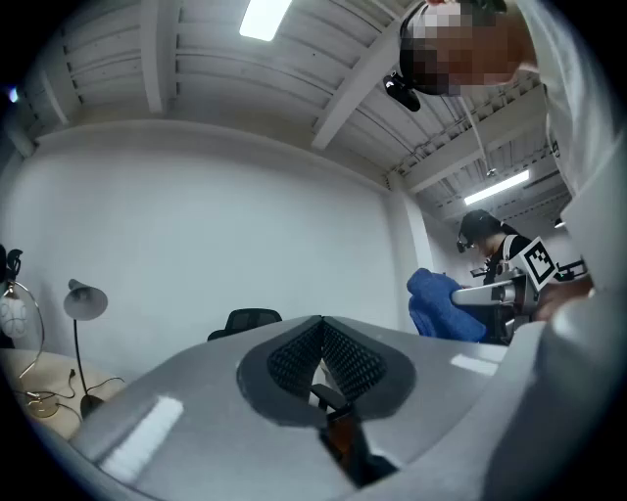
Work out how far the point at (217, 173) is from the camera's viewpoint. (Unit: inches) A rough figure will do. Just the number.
41
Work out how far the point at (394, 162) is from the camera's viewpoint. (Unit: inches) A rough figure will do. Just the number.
79
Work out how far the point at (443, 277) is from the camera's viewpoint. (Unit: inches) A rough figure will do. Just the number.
9
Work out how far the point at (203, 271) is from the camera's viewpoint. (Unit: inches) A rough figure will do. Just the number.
36
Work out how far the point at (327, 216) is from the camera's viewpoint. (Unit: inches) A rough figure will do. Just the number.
58
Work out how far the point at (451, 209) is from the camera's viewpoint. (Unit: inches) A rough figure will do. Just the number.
101
